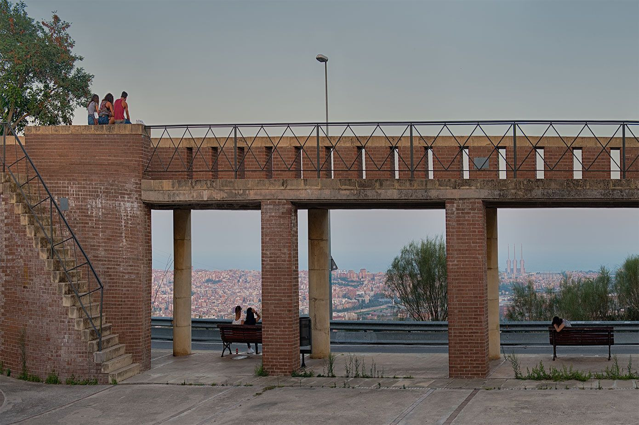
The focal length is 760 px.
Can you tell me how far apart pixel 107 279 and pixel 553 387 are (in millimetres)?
9793

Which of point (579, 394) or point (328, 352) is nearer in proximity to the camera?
point (579, 394)

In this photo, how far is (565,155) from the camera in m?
17.1

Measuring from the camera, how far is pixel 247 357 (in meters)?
19.3

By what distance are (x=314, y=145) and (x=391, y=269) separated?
1573 centimetres

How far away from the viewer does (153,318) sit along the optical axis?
80.8 feet

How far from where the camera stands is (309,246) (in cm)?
1938

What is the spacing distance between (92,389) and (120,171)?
15.8 feet

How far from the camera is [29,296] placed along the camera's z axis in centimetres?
1644

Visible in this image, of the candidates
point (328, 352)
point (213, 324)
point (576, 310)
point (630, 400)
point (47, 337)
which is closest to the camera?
point (630, 400)

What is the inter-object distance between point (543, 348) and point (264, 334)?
8233 mm

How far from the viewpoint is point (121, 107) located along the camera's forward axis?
17.9 metres

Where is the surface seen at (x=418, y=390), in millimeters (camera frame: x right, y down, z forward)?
(1918, 3452, 14719)

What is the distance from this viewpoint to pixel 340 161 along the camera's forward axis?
17.5 m

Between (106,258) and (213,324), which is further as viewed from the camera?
(213,324)

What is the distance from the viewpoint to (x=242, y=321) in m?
20.2

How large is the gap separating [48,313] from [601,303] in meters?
22.3

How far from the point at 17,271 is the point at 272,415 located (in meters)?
7.24

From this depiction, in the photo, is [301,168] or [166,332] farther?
[166,332]

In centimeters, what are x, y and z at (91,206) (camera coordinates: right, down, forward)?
(-513, -14, 1702)

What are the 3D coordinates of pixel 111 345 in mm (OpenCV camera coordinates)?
(-4582, 2923, 16703)

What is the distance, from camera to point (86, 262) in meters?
17.0

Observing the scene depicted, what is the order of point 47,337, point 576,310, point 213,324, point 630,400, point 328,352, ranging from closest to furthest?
point 630,400
point 47,337
point 328,352
point 213,324
point 576,310
